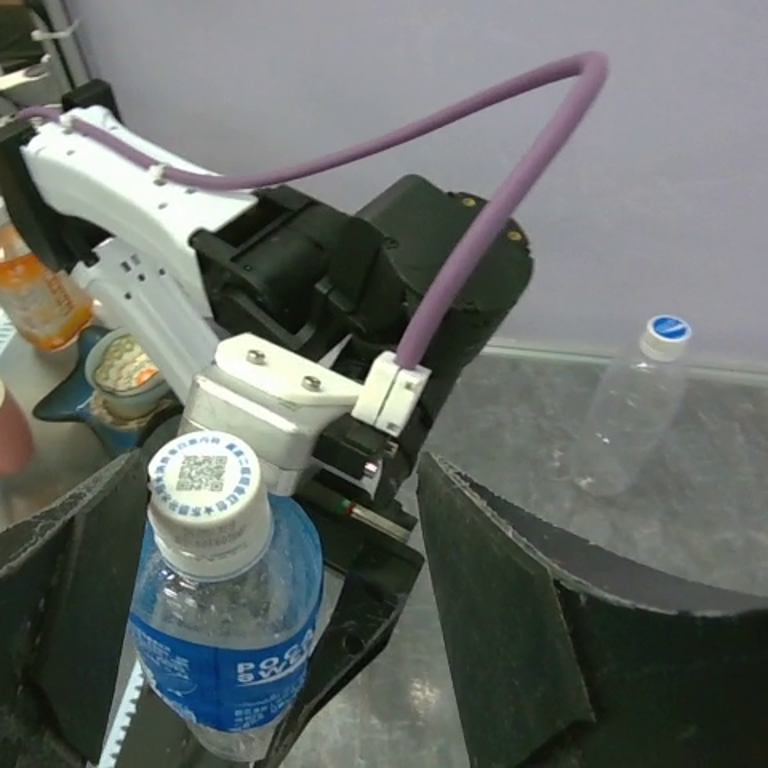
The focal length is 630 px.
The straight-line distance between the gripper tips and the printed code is 2.0 cm.
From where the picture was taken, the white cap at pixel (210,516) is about 14.4 cm away.
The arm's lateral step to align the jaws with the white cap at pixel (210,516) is 1.7 cm left.
